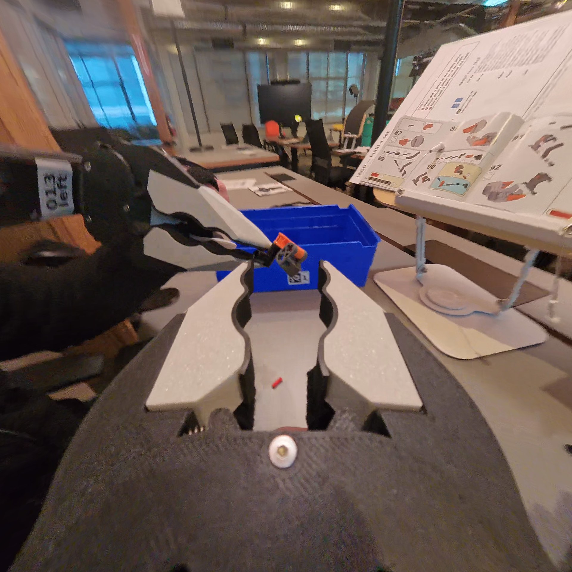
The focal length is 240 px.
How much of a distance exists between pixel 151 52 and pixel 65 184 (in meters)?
6.494

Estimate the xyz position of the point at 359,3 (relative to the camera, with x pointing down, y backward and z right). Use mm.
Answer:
(-5404, -4585, 1397)

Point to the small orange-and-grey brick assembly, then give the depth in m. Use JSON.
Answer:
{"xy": [287, 251], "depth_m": 0.149}

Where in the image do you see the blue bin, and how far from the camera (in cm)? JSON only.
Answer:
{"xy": [325, 229], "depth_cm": 59.8}

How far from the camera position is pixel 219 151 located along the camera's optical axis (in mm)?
2218

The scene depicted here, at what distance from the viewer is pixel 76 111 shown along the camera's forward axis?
3899mm

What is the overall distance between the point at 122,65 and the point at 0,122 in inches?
231.96

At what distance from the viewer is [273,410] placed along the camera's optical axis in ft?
0.927

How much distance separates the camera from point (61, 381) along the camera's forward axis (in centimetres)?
48.3

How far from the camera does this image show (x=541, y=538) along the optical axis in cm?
18.7

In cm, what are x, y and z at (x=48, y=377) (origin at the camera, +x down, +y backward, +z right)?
(18.6, -48.9, -48.4)

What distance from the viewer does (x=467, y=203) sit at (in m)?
0.298

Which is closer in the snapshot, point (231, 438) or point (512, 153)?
point (231, 438)

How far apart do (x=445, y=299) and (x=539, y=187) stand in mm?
195

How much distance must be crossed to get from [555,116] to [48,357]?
3.271 feet

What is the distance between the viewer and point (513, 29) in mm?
353

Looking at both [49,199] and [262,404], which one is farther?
[262,404]

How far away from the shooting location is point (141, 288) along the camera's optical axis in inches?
11.80

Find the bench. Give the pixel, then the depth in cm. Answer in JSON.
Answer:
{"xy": [506, 384], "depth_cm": 29.1}

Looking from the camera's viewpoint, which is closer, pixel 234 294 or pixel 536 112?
pixel 234 294
